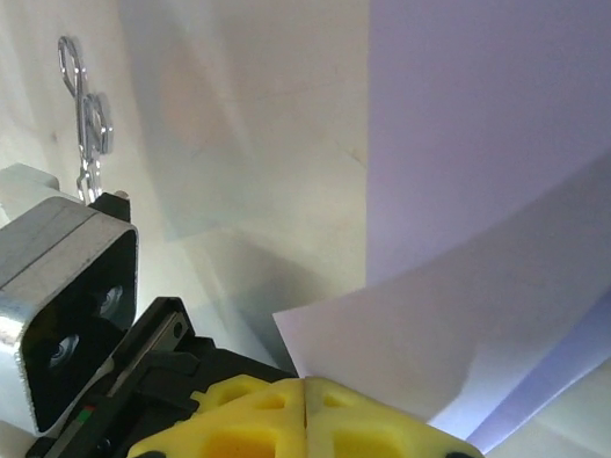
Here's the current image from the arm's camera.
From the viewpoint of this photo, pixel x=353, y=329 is 136 mm away.
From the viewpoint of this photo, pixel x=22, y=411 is 101 mm away.
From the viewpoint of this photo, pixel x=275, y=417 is 73 mm away.
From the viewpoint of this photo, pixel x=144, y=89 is 242 mm away.
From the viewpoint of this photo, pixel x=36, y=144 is 607 mm away.
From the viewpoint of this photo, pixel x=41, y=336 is 92 mm away.
